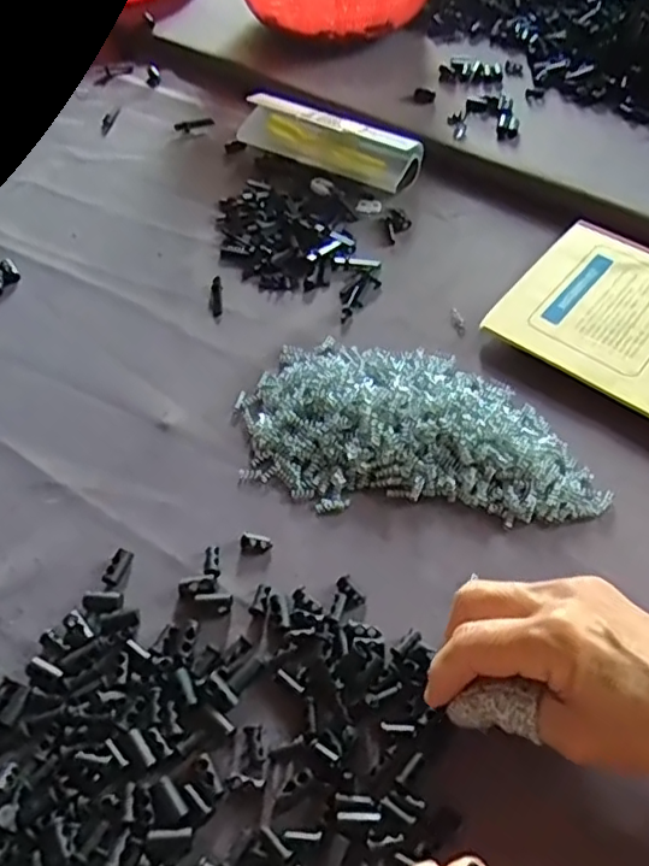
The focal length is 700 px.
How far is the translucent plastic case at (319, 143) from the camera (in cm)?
57.1
